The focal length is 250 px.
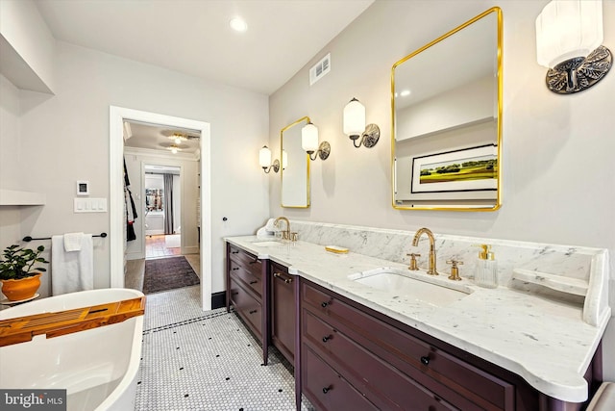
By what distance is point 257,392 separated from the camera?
1650 mm

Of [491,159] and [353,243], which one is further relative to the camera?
[353,243]

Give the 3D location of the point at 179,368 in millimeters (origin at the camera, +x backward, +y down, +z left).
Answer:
(-1897, 1245, 983)

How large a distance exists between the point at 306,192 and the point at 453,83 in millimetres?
1562

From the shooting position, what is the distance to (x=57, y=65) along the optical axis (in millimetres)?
2215

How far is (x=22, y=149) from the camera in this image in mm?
2080

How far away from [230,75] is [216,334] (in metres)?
2.76

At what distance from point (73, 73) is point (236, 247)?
2.20m

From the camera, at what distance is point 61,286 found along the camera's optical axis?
7.09 feet

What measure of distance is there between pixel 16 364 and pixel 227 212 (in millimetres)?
1961

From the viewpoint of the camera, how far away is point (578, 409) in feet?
2.28

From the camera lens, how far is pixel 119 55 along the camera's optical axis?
2461 millimetres

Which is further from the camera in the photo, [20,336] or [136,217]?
[136,217]

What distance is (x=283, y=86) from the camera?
120 inches

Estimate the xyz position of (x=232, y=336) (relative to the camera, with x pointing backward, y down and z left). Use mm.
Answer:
(-2344, 1238, 714)

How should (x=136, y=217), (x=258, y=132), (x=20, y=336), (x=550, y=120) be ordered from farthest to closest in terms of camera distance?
(x=136, y=217)
(x=258, y=132)
(x=20, y=336)
(x=550, y=120)

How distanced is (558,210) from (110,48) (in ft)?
11.6

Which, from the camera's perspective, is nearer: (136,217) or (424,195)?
(424,195)

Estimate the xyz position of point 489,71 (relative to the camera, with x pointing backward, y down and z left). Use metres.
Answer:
(-1.21, -0.65, -0.89)

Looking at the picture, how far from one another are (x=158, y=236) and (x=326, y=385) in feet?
33.1

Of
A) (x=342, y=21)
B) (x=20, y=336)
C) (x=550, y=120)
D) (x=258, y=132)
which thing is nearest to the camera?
(x=550, y=120)

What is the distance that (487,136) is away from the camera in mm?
1207

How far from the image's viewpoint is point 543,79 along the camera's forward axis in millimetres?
1051
